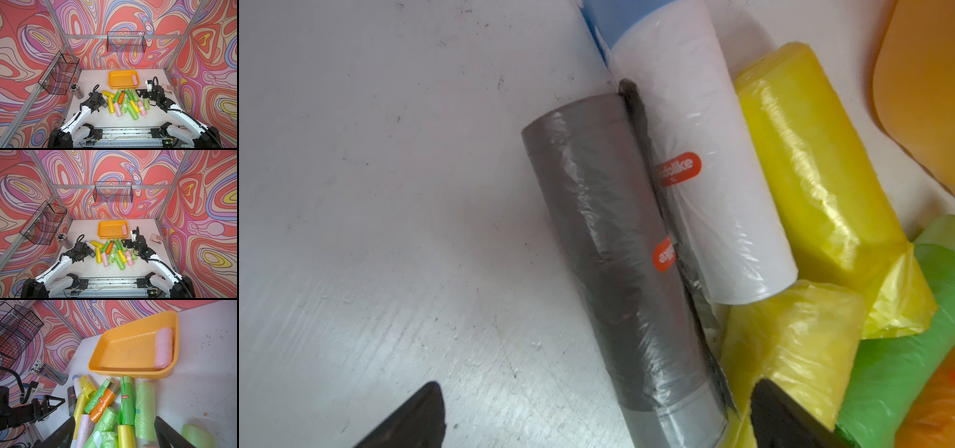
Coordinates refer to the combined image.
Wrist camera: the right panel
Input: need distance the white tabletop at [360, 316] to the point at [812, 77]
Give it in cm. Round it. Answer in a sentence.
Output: The white tabletop at [360, 316] and the point at [812, 77] are 22 centimetres apart.
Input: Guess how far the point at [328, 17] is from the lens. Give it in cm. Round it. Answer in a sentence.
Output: The point at [328, 17] has a depth from the camera of 12 centimetres.
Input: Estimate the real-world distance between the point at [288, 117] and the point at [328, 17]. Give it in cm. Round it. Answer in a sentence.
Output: Taking depth into account, the point at [288, 117] and the point at [328, 17] are 4 centimetres apart.
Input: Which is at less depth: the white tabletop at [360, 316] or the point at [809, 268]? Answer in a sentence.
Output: Between the white tabletop at [360, 316] and the point at [809, 268], the one more in the foreground is the white tabletop at [360, 316].
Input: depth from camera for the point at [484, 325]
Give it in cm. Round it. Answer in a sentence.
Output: The estimated depth of the point at [484, 325] from the camera is 14 centimetres.
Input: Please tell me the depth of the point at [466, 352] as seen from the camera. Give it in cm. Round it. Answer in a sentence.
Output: The point at [466, 352] appears at a camera distance of 14 centimetres.
